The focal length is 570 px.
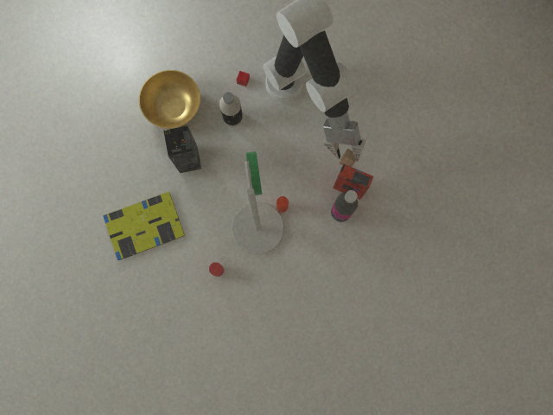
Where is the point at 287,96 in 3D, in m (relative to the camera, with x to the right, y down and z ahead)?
(0.032, -0.330, 1.704)

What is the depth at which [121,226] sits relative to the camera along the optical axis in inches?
65.13

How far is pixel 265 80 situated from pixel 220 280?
0.61 meters

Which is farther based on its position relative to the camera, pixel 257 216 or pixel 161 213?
pixel 161 213

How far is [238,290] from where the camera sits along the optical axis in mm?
1634

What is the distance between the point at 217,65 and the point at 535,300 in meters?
1.16

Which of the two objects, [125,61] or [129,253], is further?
[125,61]

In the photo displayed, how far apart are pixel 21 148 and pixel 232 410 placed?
0.98m

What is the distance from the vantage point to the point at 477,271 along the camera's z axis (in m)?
1.64

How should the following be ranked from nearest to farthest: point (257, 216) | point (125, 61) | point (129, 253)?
point (257, 216), point (129, 253), point (125, 61)

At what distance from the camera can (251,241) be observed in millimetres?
1645

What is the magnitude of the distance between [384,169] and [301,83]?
1.173 feet

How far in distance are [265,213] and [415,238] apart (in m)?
0.44

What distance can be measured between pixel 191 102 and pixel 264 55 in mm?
270

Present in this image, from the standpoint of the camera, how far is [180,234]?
1.65 m

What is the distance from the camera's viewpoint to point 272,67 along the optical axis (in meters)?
1.59

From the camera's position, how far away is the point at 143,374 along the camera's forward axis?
1.59m

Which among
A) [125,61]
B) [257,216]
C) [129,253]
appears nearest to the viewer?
[257,216]

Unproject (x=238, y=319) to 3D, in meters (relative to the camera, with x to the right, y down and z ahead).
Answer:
(-0.106, 0.316, 1.619)

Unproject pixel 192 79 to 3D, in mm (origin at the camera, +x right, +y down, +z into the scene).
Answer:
(-247, -374, 1678)

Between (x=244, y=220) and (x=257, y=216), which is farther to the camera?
(x=244, y=220)

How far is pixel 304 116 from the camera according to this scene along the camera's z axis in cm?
172.8

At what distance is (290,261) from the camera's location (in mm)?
1648
